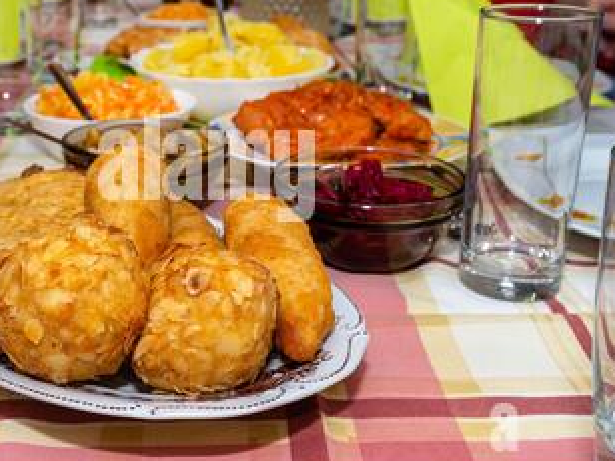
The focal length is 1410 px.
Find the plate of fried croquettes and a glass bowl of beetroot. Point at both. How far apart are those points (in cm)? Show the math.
Plate of fried croquettes: pixel (133, 295), depth ≈ 78.5 cm
Glass bowl of beetroot: pixel (373, 205), depth ≈ 96.3 cm
Gap in the image plane ≈ 16.2 cm
Depth gap = 96.3 - 78.5 = 17.8 cm
Straight-line distance = sqrt(gap in the image plane^2 + depth gap^2) = sqrt(16.2^2 + 17.8^2) = 24.1 cm
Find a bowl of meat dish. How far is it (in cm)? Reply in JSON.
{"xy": [325, 123], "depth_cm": 114.3}
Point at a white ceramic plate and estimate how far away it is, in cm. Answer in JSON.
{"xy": [129, 387], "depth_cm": 80.1}
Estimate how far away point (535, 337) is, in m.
0.90
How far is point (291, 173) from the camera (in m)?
1.02
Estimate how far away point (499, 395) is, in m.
0.83
